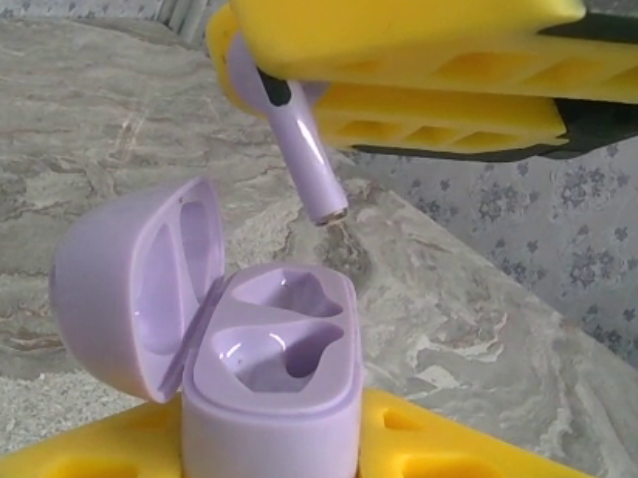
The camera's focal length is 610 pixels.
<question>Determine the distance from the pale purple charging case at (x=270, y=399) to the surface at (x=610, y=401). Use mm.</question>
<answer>541 millimetres</answer>
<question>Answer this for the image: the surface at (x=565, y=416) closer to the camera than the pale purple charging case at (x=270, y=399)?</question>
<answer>nope</answer>
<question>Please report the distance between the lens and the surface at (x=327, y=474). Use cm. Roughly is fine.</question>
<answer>7 centimetres</answer>
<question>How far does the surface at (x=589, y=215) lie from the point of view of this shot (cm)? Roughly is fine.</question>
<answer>66 centimetres</answer>
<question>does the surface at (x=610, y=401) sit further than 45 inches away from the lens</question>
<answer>nope</answer>
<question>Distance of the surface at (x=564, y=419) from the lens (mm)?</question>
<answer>476 millimetres</answer>
